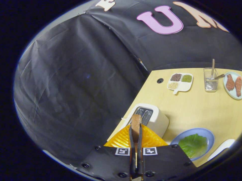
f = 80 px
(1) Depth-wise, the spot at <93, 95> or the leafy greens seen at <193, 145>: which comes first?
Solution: The leafy greens seen at <193, 145>.
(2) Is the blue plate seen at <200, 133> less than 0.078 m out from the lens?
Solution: No.
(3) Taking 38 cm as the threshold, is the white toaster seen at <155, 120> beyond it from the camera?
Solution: No.
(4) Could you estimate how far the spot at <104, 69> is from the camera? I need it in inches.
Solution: 26.0 in.
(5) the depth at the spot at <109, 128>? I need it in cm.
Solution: 68.3 cm.
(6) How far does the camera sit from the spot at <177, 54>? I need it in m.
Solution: 0.458 m.
